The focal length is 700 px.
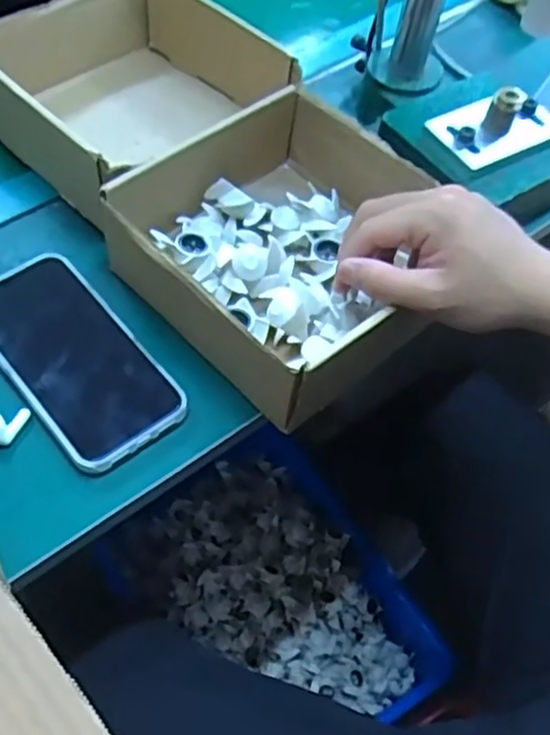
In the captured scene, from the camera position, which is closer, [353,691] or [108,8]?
[108,8]

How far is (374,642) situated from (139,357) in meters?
0.71

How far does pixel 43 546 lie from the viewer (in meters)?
0.40

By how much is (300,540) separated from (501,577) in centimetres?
46.3

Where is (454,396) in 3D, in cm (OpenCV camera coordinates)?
(18.4, 3.0, 73.3)

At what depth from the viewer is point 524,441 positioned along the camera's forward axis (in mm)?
678

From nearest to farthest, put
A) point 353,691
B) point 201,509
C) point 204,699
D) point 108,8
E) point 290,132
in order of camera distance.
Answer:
point 204,699
point 290,132
point 108,8
point 353,691
point 201,509

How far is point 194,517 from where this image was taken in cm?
106.2

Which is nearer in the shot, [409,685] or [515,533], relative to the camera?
[515,533]

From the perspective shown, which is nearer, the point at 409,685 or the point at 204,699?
the point at 204,699

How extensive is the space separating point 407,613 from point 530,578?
0.46 metres

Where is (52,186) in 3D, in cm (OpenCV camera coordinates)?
(-17.9, -14.5, 56.0)

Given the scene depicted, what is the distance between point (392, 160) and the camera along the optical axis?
0.52 metres

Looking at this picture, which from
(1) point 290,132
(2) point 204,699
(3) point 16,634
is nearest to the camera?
(3) point 16,634

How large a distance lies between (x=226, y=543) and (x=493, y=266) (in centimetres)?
73.0

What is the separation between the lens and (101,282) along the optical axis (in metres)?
0.51

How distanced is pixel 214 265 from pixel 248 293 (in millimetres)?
31

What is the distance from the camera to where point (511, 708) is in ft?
1.73

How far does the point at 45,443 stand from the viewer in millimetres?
433

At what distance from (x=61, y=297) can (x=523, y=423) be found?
0.46 metres

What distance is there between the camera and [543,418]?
69.8cm

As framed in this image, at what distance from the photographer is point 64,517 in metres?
0.41

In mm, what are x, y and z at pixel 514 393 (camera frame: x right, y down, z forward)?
(248, 28, 748)
